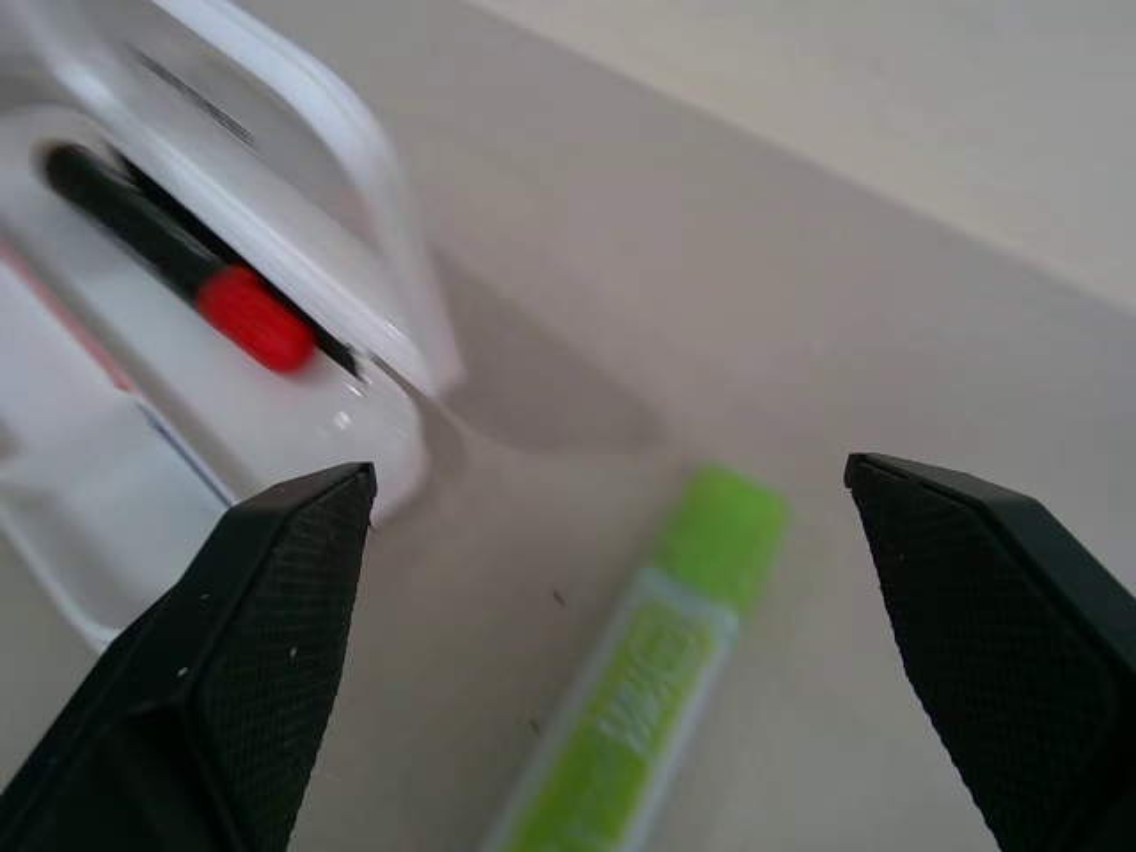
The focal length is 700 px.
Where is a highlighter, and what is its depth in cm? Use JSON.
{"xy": [655, 719], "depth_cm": 15.3}
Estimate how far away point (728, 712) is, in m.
0.153
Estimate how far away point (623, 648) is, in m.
0.162
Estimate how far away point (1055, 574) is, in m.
0.064
